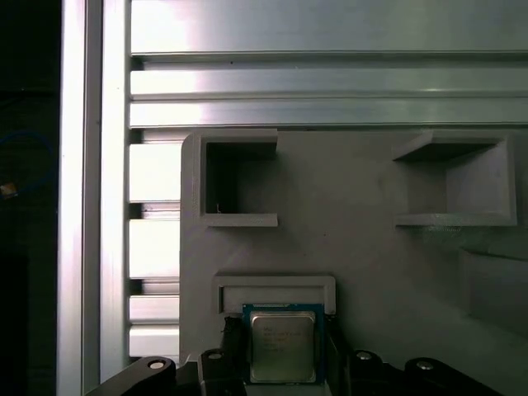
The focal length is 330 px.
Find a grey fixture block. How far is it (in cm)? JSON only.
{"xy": [459, 172], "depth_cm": 15.3}
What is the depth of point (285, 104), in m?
0.17
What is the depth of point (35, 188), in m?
1.01
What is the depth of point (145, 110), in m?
0.17
